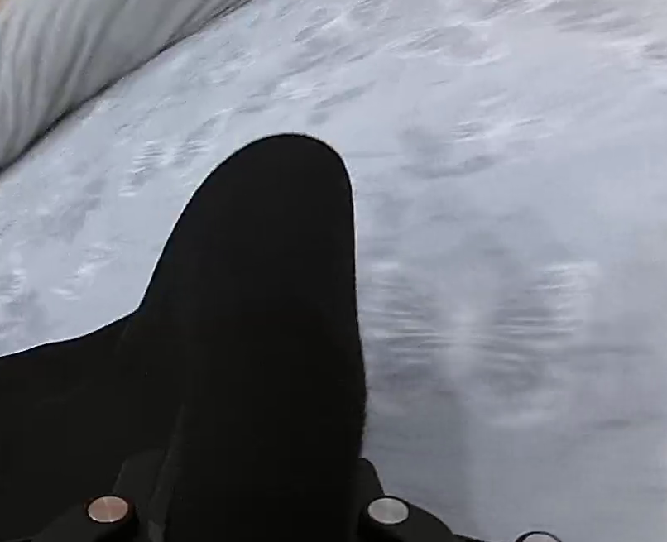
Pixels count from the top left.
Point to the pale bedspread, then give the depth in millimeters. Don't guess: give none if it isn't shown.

(624, 198), 188mm

